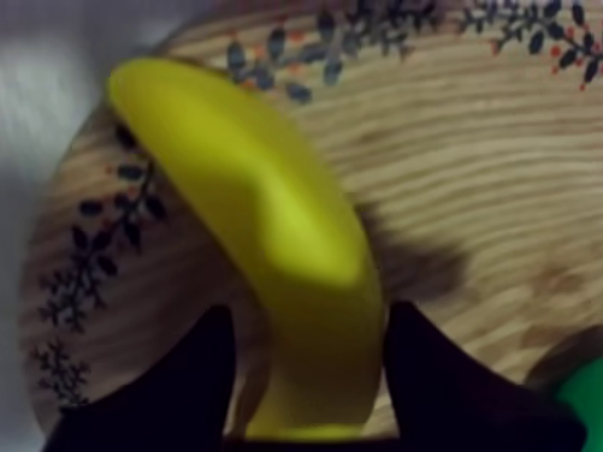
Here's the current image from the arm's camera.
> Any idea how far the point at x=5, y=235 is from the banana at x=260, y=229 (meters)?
~0.10 m
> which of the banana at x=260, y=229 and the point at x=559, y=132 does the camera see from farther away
the point at x=559, y=132
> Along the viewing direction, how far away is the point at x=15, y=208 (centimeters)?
~13 cm
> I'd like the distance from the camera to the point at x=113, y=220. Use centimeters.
~13 cm
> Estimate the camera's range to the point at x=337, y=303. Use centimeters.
~11 cm
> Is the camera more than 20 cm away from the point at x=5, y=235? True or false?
false
